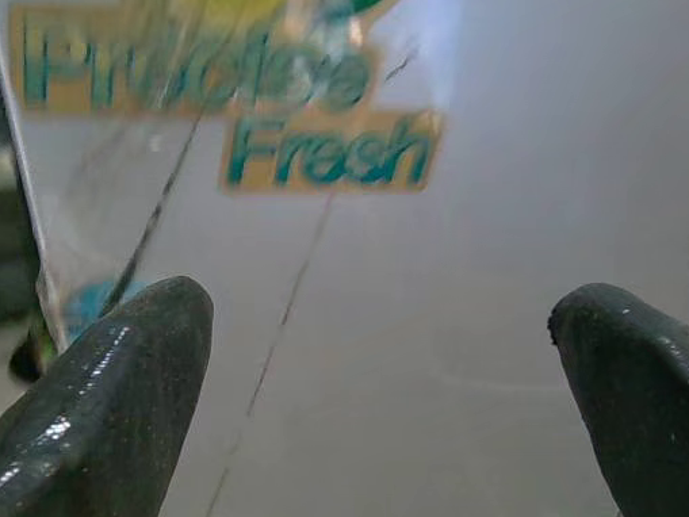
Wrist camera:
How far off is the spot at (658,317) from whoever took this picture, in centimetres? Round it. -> 8 centimetres
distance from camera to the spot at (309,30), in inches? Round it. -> 10 inches
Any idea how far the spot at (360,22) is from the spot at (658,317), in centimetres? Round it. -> 22 centimetres
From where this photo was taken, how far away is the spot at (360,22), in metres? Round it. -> 0.26 metres
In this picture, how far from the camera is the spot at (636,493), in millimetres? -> 77 millimetres
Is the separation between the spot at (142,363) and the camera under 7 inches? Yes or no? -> yes
